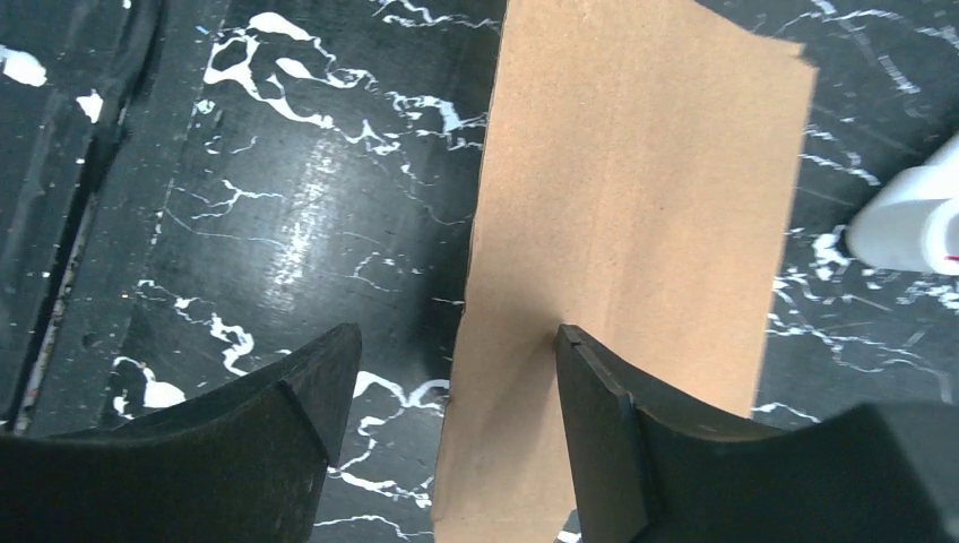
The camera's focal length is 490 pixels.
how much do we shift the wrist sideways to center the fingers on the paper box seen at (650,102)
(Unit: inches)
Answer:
The lateral move that lines the hand up with the paper box seen at (650,102) is 2.5 in right.
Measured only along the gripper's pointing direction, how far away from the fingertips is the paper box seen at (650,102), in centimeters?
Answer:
Projected onto the approach axis, the distance from the fingertips to the paper box seen at (650,102) comes to 6.0 cm.
